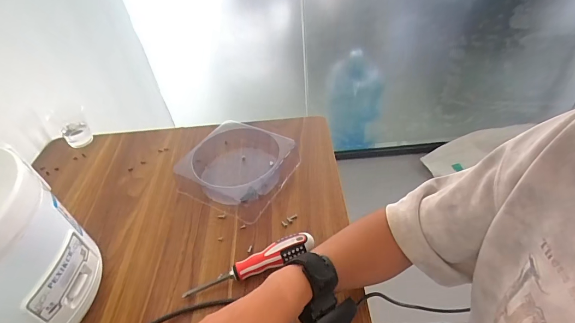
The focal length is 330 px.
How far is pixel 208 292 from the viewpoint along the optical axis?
443 millimetres

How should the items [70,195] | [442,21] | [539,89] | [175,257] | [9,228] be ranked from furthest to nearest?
[539,89], [442,21], [70,195], [175,257], [9,228]

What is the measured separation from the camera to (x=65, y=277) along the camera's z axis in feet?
1.23

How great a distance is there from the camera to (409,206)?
0.40 metres

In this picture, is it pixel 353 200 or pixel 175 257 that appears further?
pixel 353 200

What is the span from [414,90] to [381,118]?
20.0 centimetres

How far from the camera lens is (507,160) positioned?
293 millimetres

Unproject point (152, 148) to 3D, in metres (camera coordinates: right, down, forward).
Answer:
(-0.285, -0.027, 0.695)

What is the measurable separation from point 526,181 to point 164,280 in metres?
0.45

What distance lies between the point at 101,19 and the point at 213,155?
0.78 m

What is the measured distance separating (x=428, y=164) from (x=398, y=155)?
187 mm

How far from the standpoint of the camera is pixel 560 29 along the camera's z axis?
133.8 cm

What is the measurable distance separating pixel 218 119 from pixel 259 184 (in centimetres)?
146.2

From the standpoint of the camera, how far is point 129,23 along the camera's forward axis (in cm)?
132.2

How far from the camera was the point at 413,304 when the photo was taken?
1.624ft

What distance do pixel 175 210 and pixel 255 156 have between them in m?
0.18

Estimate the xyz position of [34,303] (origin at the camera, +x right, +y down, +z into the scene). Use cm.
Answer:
(-26.2, 14.7, 34.2)

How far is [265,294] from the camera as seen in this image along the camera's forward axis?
1.019 feet

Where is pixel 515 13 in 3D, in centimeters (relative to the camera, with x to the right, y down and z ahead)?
(91.8, -59.4, 130.3)

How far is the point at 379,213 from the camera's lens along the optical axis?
417 millimetres

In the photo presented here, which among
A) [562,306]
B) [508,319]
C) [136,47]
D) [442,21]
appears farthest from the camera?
[136,47]

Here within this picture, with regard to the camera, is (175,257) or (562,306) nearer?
(562,306)
